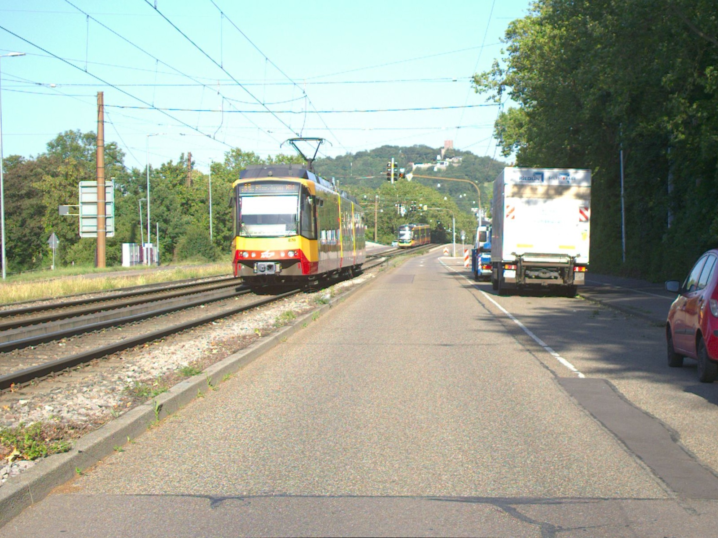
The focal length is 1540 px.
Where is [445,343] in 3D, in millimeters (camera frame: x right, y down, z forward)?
(1345, 1143, 23815)

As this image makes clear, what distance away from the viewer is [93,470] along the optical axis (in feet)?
32.9

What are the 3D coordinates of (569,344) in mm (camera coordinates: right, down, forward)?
(3272, 1178, 23952)

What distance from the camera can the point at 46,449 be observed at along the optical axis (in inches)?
393

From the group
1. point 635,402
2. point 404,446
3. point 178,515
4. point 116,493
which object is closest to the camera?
point 178,515

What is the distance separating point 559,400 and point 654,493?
5.66 metres

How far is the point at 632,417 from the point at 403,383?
3.51 metres

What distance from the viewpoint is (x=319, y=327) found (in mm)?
27548

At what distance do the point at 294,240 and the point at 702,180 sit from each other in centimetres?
1706

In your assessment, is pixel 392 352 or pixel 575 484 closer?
pixel 575 484

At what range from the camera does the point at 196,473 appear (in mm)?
10124

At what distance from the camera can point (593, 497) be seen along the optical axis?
9261 millimetres

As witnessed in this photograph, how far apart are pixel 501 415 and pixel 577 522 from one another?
17.5ft

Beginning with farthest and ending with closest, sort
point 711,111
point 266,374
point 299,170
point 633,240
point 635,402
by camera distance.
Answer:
1. point 633,240
2. point 299,170
3. point 711,111
4. point 266,374
5. point 635,402

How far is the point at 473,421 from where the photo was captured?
1328 centimetres

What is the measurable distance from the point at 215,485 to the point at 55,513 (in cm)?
138

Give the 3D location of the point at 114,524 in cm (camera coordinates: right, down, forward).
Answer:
(-132, 137, 829)

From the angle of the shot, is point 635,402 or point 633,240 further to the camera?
point 633,240

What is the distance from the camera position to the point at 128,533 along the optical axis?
8145mm

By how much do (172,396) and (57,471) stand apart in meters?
4.56

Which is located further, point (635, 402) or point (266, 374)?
point (266, 374)

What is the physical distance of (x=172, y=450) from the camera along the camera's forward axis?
36.8 feet

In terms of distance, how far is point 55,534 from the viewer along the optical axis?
7.99 m
